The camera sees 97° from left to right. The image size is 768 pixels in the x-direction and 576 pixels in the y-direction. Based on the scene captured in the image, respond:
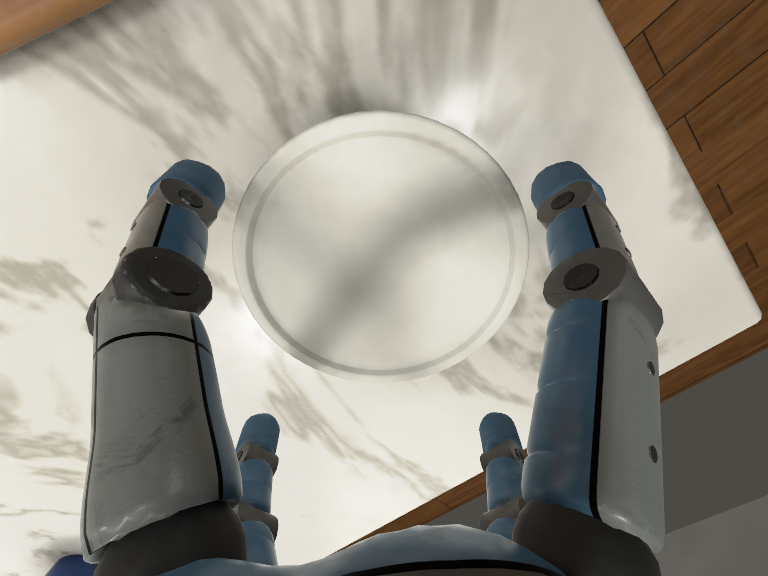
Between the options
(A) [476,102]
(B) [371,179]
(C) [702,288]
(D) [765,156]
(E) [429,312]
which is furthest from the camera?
(D) [765,156]

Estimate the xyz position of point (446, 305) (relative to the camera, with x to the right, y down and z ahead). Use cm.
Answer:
(2.5, 0.7, 13.4)

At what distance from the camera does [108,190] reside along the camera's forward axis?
182 mm

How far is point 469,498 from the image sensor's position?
76.48 inches

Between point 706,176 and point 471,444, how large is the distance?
4.383ft

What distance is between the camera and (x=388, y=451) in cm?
29.1

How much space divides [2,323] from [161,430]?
0.286m

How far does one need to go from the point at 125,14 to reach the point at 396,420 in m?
0.285

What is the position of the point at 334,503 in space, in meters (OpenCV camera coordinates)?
(-0.048, 0.209, 0.329)

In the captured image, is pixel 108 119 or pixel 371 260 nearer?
pixel 371 260

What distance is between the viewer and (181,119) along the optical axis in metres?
0.166

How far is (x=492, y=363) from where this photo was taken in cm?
24.5

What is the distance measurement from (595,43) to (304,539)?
468 mm

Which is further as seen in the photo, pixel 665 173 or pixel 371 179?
pixel 665 173

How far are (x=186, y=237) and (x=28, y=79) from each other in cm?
17.5

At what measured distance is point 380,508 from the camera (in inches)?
13.14

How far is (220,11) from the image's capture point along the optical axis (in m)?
0.146

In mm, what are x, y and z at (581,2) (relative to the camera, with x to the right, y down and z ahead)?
(85, -123, 146)

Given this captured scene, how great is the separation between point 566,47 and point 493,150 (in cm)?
5.1

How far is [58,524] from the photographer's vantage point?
340mm

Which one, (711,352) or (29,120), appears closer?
(29,120)

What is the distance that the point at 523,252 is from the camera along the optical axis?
0.398 feet

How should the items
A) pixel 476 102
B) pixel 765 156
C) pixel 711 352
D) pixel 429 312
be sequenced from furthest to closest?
pixel 711 352, pixel 765 156, pixel 476 102, pixel 429 312
